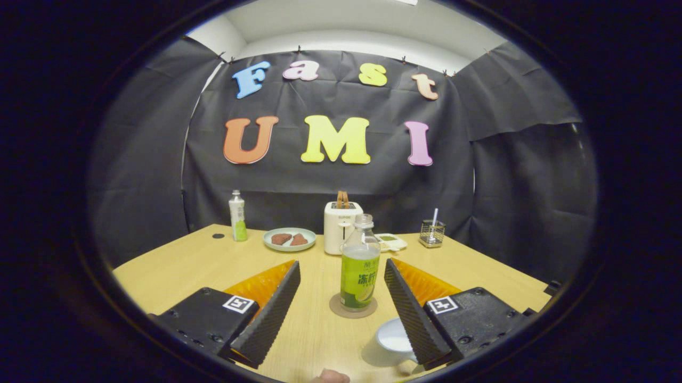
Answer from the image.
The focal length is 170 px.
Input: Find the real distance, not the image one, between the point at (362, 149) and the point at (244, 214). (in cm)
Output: 67.6 cm
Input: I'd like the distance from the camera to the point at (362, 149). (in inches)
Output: 32.0 in
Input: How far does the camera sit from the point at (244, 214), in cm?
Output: 71.9 cm
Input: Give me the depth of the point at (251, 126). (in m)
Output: 0.725 m
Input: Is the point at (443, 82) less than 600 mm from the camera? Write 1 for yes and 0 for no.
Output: 0
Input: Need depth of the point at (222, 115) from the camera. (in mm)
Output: 671 mm
